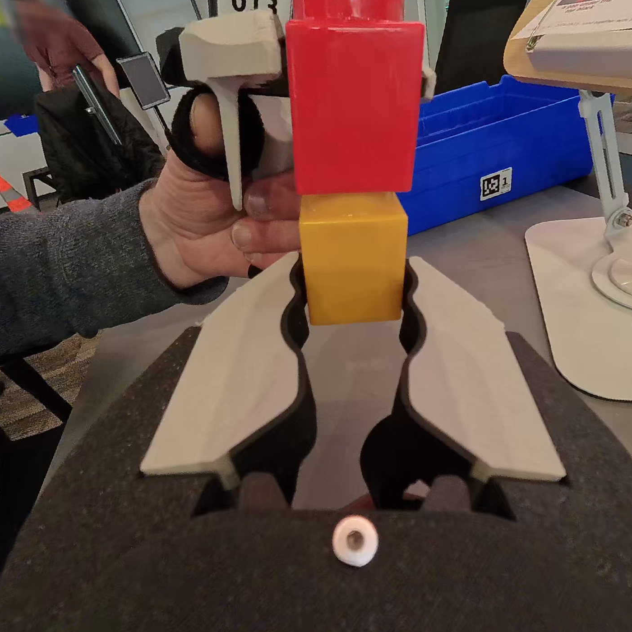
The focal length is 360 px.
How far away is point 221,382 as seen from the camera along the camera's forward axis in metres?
0.080

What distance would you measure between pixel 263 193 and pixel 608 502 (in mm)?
165

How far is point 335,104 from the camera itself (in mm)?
83

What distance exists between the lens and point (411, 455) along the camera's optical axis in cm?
7.5

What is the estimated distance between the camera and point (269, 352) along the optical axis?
3.41 inches

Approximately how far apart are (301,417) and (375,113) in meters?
0.072

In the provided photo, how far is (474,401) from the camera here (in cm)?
7.2

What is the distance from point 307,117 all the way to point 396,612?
9.4 cm

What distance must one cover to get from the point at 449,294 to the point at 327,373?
0.204 metres

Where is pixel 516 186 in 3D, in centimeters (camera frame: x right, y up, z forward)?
(24.2, 15.6, 40.1)

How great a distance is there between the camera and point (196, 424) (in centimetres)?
7.3

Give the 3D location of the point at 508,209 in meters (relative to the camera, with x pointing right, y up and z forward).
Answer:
(0.233, 0.128, 0.406)

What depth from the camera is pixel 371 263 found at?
0.359 feet

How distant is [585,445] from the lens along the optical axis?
63 millimetres

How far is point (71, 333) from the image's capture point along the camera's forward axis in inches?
13.17

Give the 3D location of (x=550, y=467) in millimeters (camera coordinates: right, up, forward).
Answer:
(41, -26, 60)

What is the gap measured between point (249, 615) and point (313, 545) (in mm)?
10

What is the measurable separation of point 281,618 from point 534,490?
42mm
